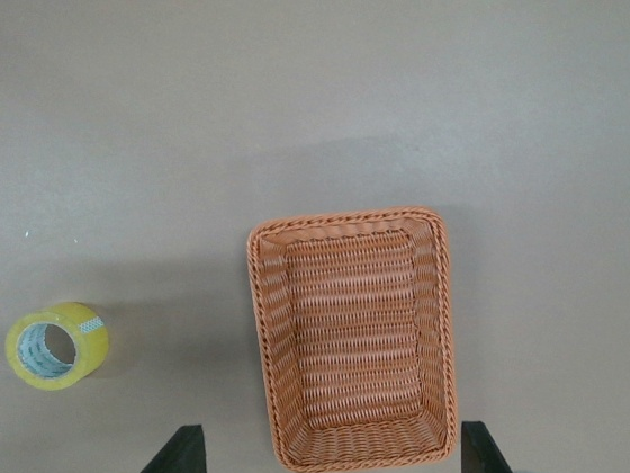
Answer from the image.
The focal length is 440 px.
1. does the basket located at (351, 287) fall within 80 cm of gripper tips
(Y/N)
Y
